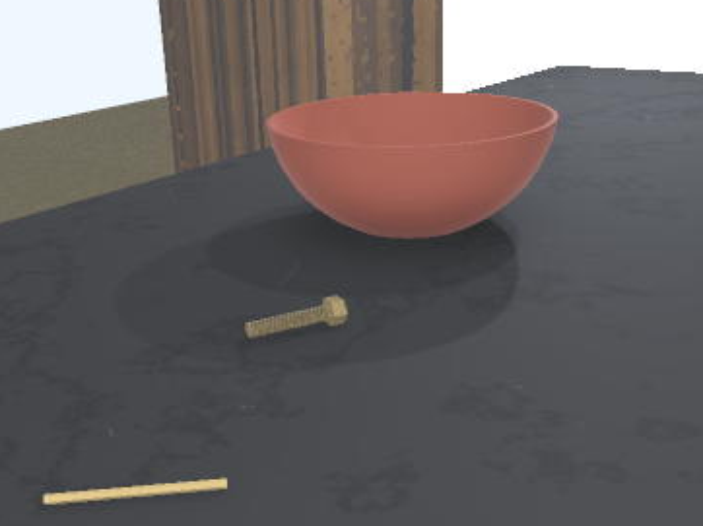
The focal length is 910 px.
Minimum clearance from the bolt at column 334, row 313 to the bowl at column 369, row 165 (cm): 9.3 cm
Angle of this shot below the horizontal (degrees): 20°
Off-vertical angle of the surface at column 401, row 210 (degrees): 37°
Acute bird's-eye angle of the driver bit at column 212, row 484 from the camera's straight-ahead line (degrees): 83°
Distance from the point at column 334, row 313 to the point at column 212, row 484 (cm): 14.6 cm
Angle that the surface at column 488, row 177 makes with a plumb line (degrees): 23°
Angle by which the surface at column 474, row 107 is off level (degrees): 78°
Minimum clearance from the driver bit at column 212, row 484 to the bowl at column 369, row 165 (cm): 24.2 cm
